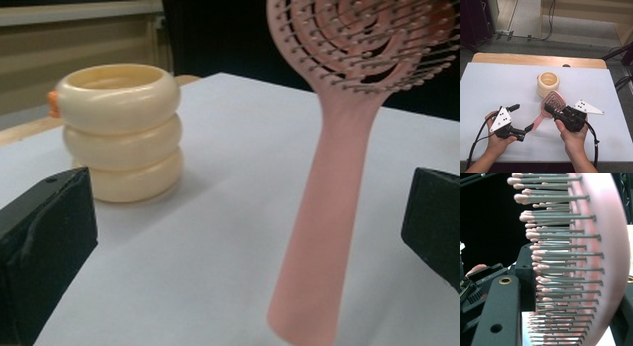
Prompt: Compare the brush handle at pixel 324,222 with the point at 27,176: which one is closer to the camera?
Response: The brush handle at pixel 324,222

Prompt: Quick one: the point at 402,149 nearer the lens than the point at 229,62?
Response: Yes

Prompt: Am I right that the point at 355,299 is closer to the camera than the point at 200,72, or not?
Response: Yes

